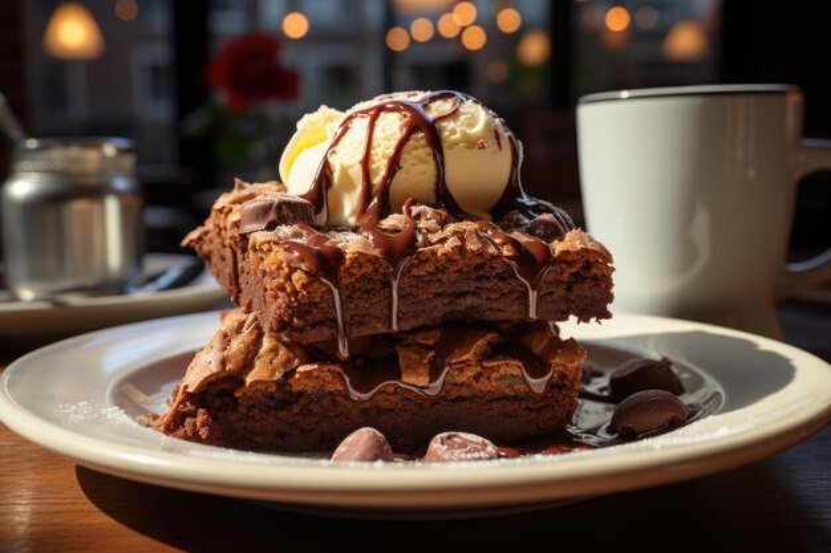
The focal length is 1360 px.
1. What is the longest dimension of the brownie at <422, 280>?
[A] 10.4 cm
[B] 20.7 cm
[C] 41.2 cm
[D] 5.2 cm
A
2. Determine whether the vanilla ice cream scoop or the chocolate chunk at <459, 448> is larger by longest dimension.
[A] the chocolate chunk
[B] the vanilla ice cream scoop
B
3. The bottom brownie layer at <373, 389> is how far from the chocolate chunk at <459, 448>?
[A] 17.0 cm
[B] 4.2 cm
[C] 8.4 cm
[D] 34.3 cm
B
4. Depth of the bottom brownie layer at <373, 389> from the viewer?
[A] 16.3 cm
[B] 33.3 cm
B
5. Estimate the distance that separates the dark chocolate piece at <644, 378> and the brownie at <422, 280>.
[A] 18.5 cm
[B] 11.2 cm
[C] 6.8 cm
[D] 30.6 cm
C
